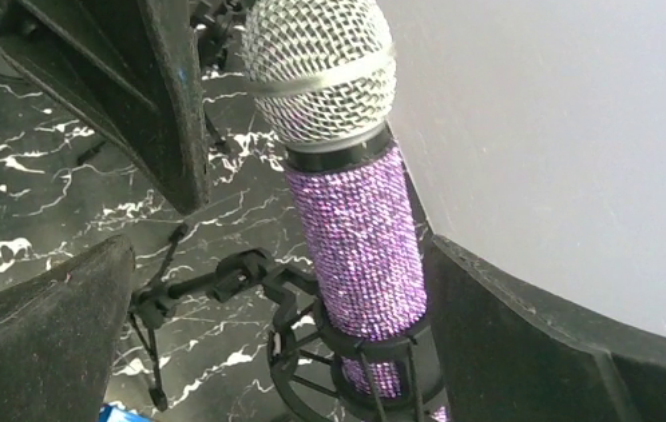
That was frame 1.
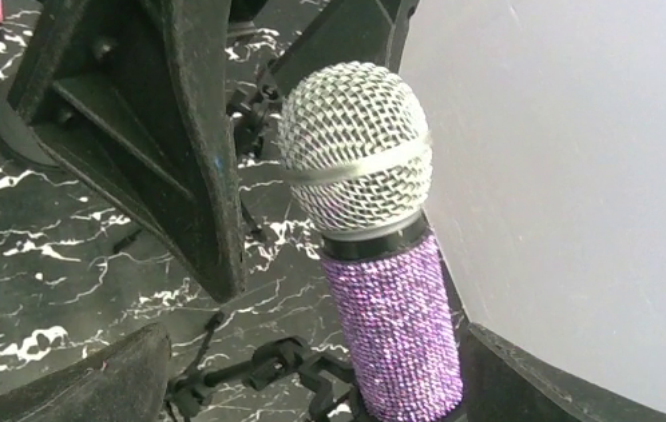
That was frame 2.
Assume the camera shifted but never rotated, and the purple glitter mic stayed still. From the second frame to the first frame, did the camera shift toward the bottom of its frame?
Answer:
yes
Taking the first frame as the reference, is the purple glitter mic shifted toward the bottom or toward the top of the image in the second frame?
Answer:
toward the bottom
